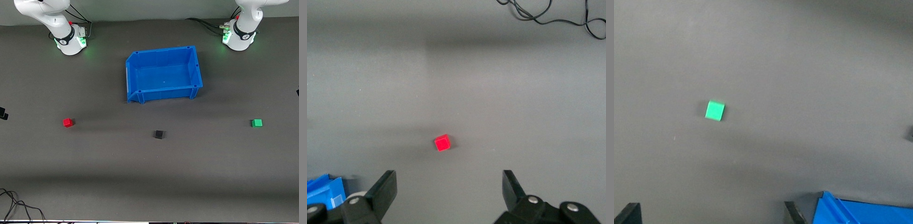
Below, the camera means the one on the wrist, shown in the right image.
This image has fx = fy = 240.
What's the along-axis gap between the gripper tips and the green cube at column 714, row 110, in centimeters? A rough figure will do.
about 39 centimeters
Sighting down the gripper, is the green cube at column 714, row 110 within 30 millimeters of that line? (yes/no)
no
